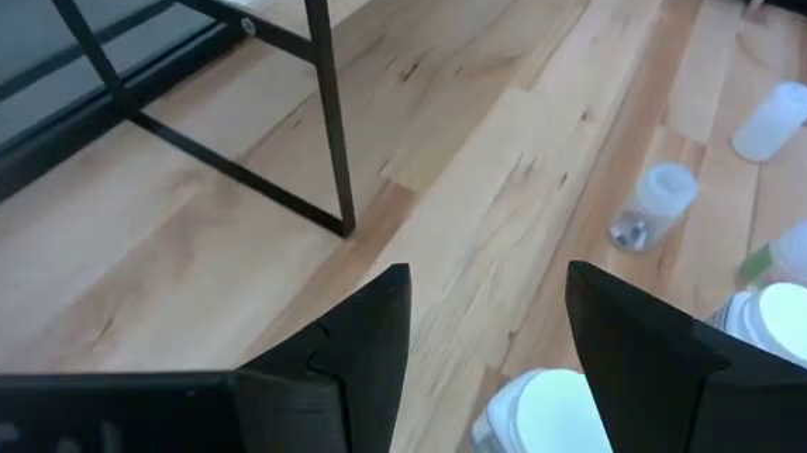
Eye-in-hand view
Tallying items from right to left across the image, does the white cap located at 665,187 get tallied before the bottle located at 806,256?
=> No.
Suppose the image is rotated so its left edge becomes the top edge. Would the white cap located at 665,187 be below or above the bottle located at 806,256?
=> Above.
